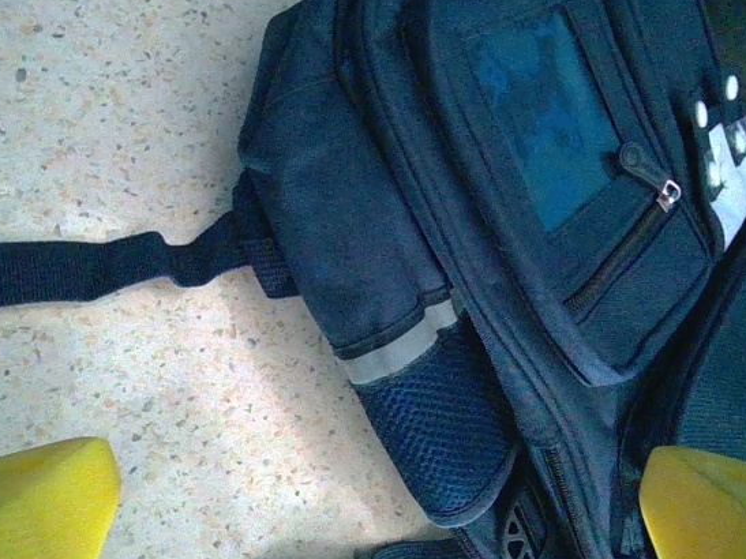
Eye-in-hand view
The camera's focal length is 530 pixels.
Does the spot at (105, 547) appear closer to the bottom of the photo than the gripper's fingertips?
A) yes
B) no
A

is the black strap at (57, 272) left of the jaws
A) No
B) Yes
B

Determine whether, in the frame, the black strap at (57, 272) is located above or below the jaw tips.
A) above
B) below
A

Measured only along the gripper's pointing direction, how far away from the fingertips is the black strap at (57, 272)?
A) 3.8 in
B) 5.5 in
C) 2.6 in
A

